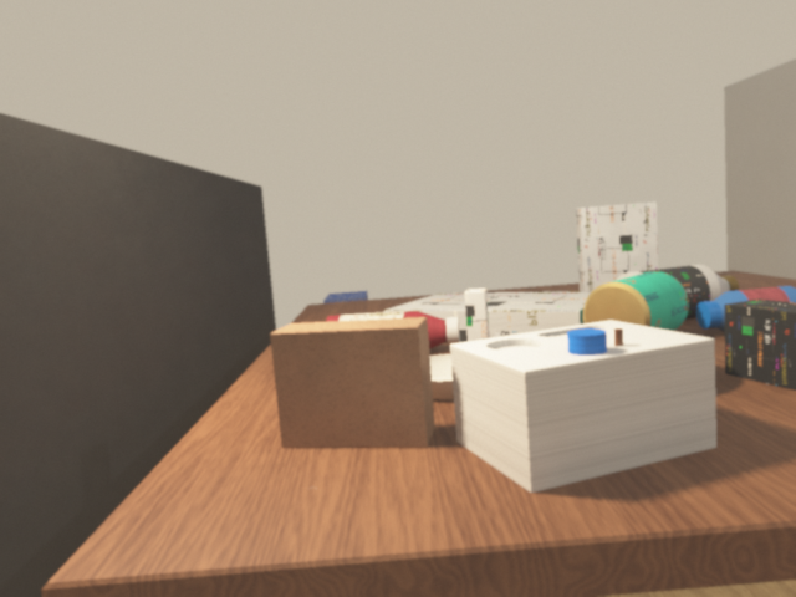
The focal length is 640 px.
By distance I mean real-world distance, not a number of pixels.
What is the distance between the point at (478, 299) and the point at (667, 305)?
about 19.9 centimeters

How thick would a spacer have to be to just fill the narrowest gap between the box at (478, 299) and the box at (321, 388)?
about 21.5 centimeters

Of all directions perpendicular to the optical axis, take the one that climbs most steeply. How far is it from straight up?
about 7 deg

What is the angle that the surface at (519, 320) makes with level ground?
about 90 deg

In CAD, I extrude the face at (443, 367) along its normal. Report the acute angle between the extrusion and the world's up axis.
about 51 deg

